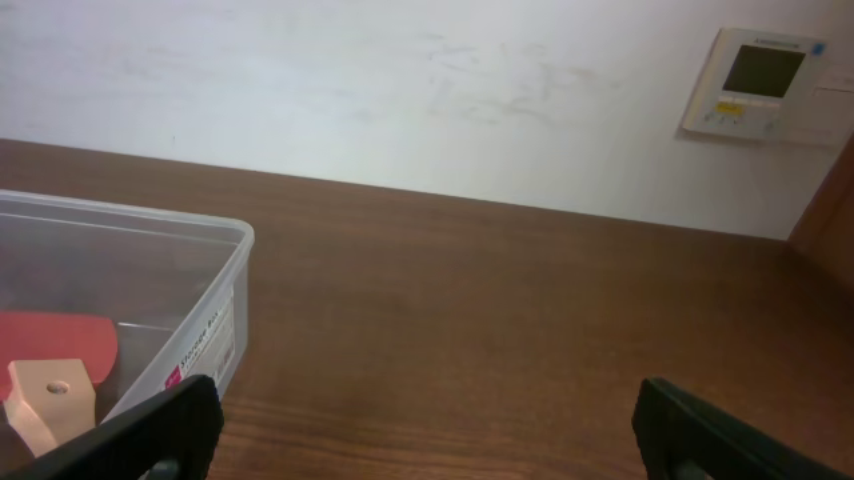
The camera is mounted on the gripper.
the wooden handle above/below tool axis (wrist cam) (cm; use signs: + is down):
+10.5
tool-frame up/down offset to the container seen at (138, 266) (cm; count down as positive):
+7.3
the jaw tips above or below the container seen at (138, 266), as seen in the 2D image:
below
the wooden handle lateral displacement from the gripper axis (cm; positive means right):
-20.1
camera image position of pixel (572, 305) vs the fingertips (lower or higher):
higher
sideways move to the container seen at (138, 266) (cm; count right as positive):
-20.3
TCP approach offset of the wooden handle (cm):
9.9
